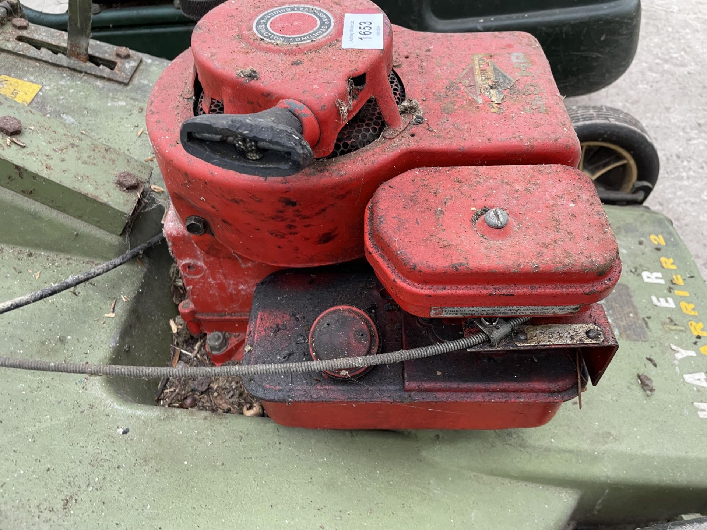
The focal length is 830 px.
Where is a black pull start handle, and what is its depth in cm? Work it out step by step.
Position in the image: (249, 142)
Edges: (179, 135), (311, 149)
Size in the image = sqrt((311 - 179)**2 + (149 - 135)**2) = 133 px
Actual size ~ 8.0 cm
Distance = focal length * actual size / size in the image = 830 * 8.0 / 133 = 49.9 cm
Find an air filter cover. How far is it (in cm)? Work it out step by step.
Position in the image: (494, 246)
Edges: (367, 235), (617, 248)
Size in the image = sqrt((617 - 367)**2 + (248 - 235)**2) = 250 px
Actual size ~ 16.3 cm
Distance = focal length * actual size / size in the image = 830 * 16.3 / 250 = 54.1 cm
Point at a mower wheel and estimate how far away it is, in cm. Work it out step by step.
Position in the image: (615, 153)
Edges: (585, 105), (645, 199)
Size in the image = sqrt((645 - 585)**2 + (199 - 105)**2) = 112 px
Actual size ~ 12.6 cm
Distance = focal length * actual size / size in the image = 830 * 12.6 / 112 = 93.4 cm
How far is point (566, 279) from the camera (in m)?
0.530
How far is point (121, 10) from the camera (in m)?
1.037
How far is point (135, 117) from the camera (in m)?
0.847
